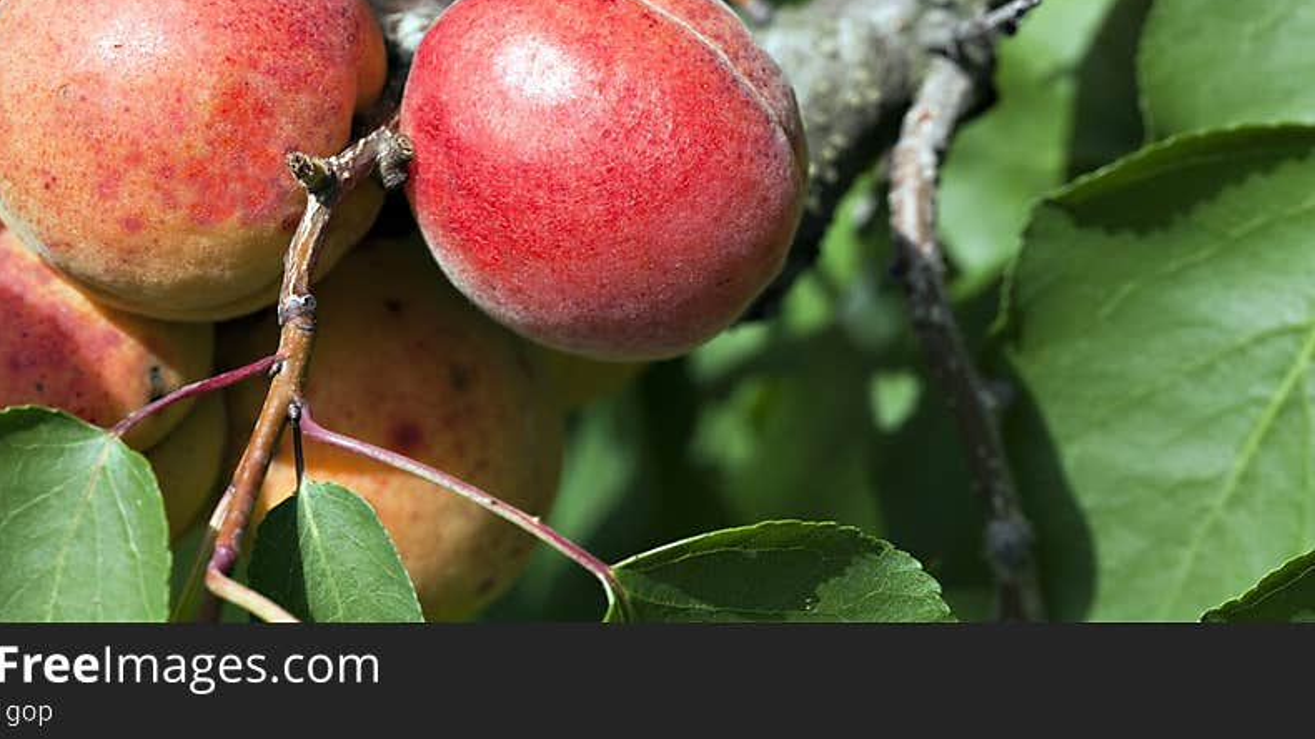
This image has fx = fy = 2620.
Please report the distance between the lens and the ripe apricot seen at [172, 102]. (Unit: centimetres)
29.4 cm
Camera-to-tree branch seen at [944, 332] range, in centimetres?
35.2 cm
Give the 3D distance separating the fruit stem seen at [290, 342] and the green leaf seen at [776, 580]. (Unit: centimetres)
6.2 cm
From this vantage point, how far off is the leaf stem seen at [475, 496], in centimetres?
29.0 cm
From the camera, how far is the green leaf seen at [776, 580], in centimetres?
29.8 cm
Range to the fruit stem seen at [290, 342], in centimetres?
28.7 cm
